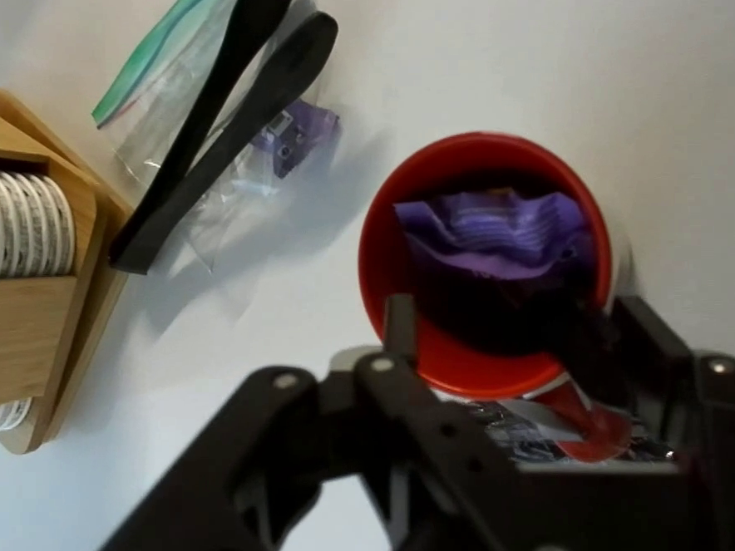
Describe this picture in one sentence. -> A black gripper reaches toward a red-lined cup holding a purple wrapper on a white surface, with black utensils, a clear plastic bag and a wooden holder nearby.
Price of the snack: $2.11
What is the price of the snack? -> The snack costs $2.11.
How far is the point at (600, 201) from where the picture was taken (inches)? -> Roughly 11.0 inches.
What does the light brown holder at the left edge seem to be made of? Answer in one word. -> Wood
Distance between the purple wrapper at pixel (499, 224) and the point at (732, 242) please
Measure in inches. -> Roughly 4.6 inches.
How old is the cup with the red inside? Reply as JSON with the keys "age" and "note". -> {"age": null, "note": "The cup's age can't be told from the photo."}
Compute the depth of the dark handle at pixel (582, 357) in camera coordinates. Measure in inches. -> Roughly 6.8 inches.
